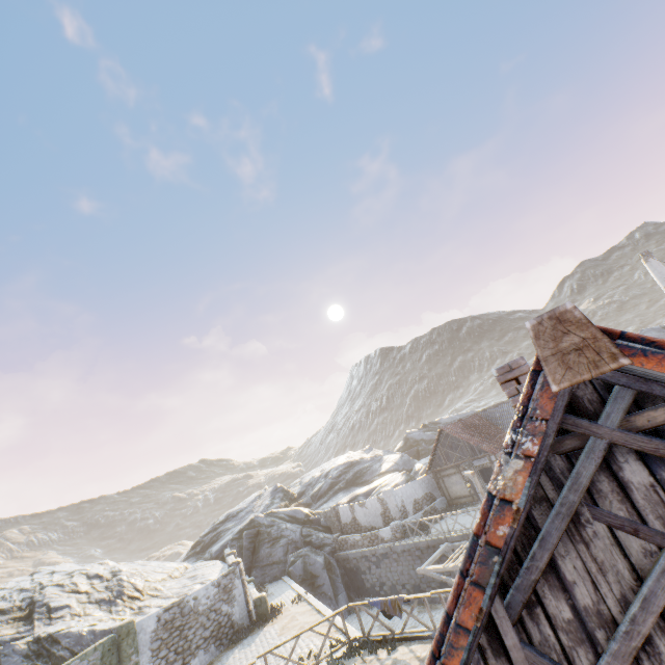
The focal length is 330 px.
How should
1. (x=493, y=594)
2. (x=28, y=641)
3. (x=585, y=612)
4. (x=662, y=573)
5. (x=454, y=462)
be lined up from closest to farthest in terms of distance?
(x=662, y=573), (x=585, y=612), (x=493, y=594), (x=28, y=641), (x=454, y=462)

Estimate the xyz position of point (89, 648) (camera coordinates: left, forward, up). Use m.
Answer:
(9.35, 12.81, -12.19)

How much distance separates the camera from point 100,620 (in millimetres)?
16078

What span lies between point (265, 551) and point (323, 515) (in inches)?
228

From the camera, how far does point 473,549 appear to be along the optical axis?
157cm

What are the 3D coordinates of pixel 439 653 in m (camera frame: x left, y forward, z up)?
(-0.51, 1.61, -1.55)

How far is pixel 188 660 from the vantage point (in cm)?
1492

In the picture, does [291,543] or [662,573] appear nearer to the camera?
[662,573]

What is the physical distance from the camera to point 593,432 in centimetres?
185

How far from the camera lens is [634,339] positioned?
1342 millimetres

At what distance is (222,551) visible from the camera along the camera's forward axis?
1163 inches

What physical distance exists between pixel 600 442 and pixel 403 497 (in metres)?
26.5

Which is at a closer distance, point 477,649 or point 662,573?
point 662,573

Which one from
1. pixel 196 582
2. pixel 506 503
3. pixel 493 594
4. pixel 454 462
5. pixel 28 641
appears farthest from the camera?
pixel 454 462

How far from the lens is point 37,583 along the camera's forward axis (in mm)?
21047

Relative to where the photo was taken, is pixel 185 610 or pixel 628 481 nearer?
pixel 628 481

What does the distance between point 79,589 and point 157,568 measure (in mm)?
8550

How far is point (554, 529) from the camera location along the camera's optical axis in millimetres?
1896

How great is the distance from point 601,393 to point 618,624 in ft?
3.89

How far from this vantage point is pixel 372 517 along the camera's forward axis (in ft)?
83.9

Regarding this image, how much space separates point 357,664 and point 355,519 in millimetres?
16282

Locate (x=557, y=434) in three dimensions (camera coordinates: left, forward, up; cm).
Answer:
(-133, 197, -61)

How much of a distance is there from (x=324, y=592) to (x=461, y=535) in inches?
454
